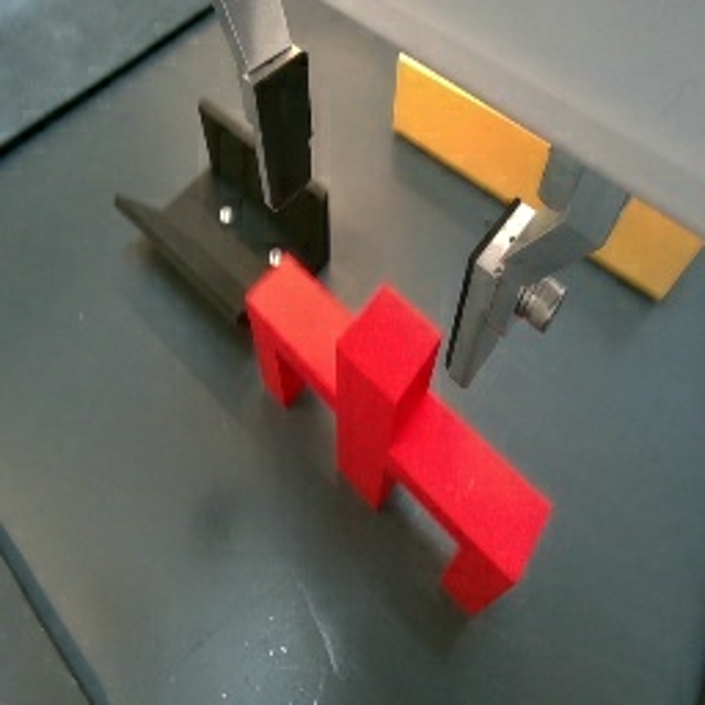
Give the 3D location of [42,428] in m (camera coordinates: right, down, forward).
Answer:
(-0.185, 0.035, 0.261)

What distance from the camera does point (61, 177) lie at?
352 mm

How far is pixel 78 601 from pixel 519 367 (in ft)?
0.905

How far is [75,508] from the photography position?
0.242 meters

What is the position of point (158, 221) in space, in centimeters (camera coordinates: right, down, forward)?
(-13.1, -6.9, 30.1)

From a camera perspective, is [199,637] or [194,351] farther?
[194,351]

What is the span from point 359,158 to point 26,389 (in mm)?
274

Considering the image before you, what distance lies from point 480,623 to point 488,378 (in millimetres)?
112

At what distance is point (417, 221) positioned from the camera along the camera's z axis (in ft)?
1.097

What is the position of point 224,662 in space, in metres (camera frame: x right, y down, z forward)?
(-0.060, 0.116, 0.212)

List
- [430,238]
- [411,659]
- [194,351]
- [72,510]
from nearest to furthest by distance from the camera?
[411,659], [72,510], [194,351], [430,238]

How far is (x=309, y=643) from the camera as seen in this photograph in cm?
21.6

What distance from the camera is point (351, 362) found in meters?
0.167

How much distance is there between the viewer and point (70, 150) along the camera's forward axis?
0.366 metres

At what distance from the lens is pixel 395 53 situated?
42.8 centimetres

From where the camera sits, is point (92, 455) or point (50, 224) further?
point (50, 224)

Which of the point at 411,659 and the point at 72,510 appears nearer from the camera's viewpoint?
the point at 411,659

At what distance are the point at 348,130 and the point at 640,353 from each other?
262mm

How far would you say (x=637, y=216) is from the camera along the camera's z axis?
0.921 ft

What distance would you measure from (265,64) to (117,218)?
0.236 m

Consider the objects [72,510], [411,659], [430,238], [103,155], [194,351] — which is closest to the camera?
[411,659]

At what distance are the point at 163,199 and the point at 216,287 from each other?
4.73 inches

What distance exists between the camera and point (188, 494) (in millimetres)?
246
